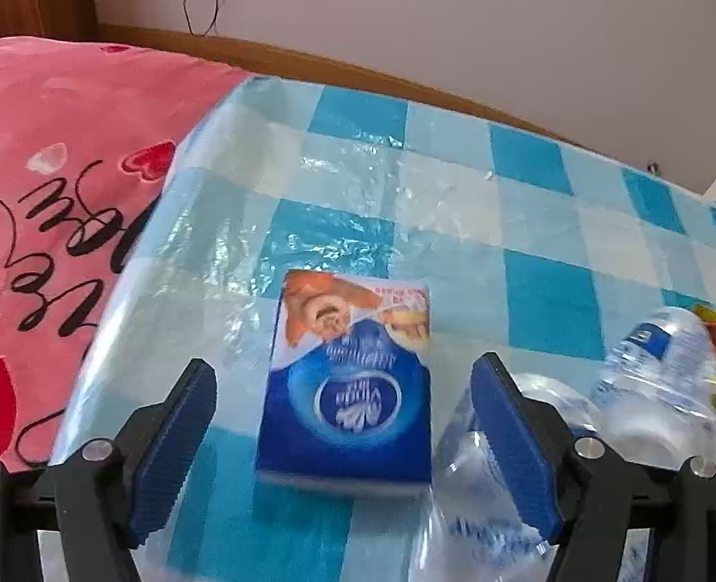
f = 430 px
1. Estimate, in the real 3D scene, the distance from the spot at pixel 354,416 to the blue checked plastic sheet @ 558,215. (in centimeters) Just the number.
17.8
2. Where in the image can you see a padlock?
Not found.
